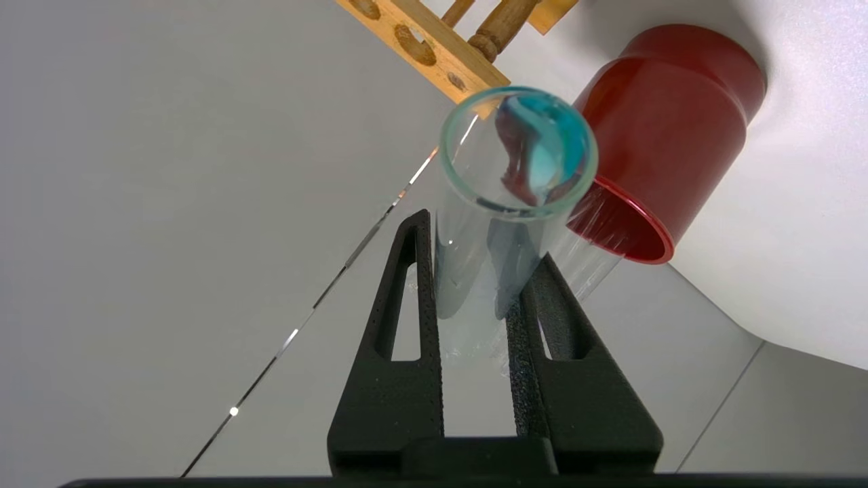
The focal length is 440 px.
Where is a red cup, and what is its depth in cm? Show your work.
Location: (671, 129)
Endpoints: (583, 91), (720, 180)
Apparent size = √((720 − 583)² + (180 − 91)²) = 163 px
Real size ≈ 7.4 cm
Distance = focal length × real size / apparent size = 440 × 7.4 / 163 = 20.0 cm
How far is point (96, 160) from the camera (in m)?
0.349
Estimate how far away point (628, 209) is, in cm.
23.3
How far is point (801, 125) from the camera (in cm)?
20.8
